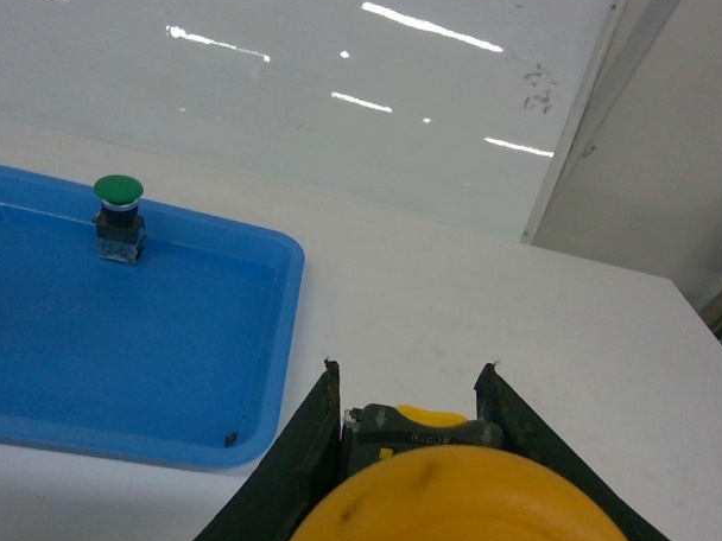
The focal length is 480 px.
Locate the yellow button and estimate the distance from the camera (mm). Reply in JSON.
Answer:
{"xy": [453, 506], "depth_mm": 62}

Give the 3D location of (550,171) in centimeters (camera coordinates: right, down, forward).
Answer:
(27.1, -14.1, 68.3)

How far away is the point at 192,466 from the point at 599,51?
674 mm

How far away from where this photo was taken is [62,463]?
0.30 m

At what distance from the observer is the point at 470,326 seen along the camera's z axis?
1.721 feet

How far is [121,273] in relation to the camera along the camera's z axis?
1.423 ft

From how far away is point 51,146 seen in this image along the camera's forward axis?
1.840 ft

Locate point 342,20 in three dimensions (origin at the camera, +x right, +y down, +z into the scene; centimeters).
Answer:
(-2.2, -30.1, 57.9)

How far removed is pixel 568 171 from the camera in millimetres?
686

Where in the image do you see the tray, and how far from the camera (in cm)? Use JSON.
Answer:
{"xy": [286, 339], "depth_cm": 39.5}

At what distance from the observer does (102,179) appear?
40.7 cm

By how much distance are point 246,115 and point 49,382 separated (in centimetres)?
39.3

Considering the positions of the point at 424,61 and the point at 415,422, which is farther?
the point at 424,61

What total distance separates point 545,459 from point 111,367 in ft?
1.21

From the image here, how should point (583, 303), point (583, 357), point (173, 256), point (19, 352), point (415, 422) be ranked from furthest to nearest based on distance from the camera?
point (583, 303) → point (583, 357) → point (173, 256) → point (19, 352) → point (415, 422)

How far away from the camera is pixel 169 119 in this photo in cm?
60.3

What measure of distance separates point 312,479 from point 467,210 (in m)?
0.65

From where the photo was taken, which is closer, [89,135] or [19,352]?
[19,352]

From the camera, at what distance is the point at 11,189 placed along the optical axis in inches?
17.82

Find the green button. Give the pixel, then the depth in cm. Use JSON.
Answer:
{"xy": [119, 189], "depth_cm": 40.6}
